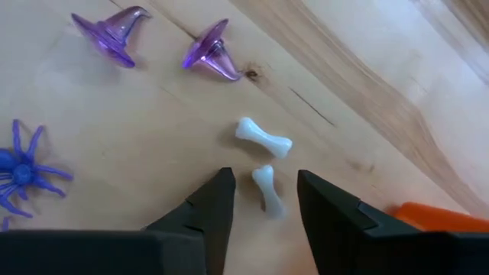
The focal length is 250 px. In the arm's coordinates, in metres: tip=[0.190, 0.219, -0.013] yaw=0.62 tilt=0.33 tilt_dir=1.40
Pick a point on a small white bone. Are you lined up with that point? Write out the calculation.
Small white bone: at (265, 188)
Going straight down, the gripper lands at: (268, 182)
Gap right in the image ≈ -0.001 m
Gap up in the image ≈ -0.003 m
Image right, in the arm's axes = (cos(yaw), sin(yaw)) = (cos(0.62), sin(0.62)) = (0.814, 0.581)
Image up, in the arm's axes = (-sin(yaw), cos(yaw)) = (-0.581, 0.814)
Move = gap right × image right + gap up × image up = -0.001 × (0.814, 0.581) + (-0.003) × (-0.581, 0.814) = (0.001, -0.003) m
Goal = tip + move = (0.190, 0.219) + (0.001, -0.003) = (0.191, 0.216) m
Length of the move = √(0.001² + (-0.003)²) = 0.003 m
Lined up (within 0.02 m)? 0.003 < 0.02, so yes
